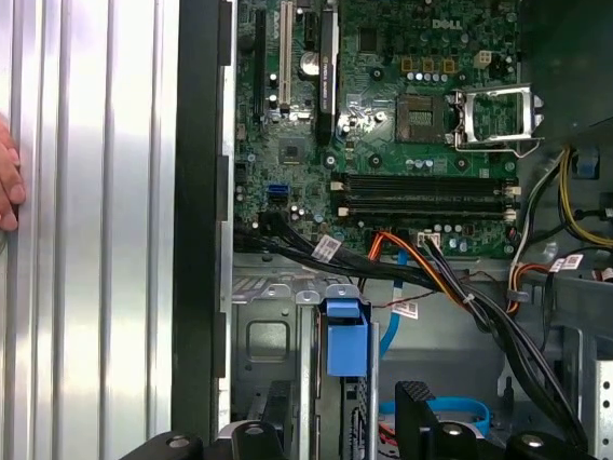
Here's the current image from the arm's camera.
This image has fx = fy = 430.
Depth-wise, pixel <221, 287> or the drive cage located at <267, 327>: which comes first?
pixel <221, 287>
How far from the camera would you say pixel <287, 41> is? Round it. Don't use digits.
thirty-five centimetres
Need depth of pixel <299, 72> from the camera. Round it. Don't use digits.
thirty-six centimetres
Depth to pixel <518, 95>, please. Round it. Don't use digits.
thirty-seven centimetres
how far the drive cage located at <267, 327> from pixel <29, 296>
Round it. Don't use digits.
twenty-one centimetres
